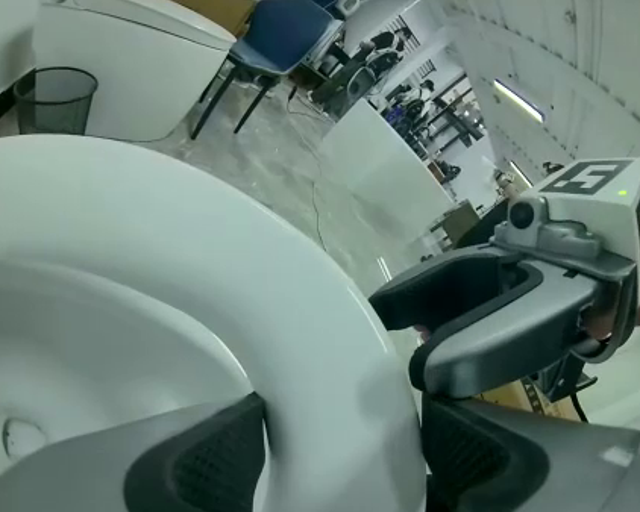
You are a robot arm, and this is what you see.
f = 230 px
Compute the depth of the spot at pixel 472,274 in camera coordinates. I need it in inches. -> roughly 5.1 in
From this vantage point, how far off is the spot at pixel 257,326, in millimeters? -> roughly 91 mm
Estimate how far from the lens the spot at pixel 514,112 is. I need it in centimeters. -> roughly 319.0 cm
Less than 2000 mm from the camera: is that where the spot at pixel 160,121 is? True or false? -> true
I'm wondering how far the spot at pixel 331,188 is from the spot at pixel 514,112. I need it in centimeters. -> roughly 457.1 cm
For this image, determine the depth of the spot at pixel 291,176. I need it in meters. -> roughly 1.362 m
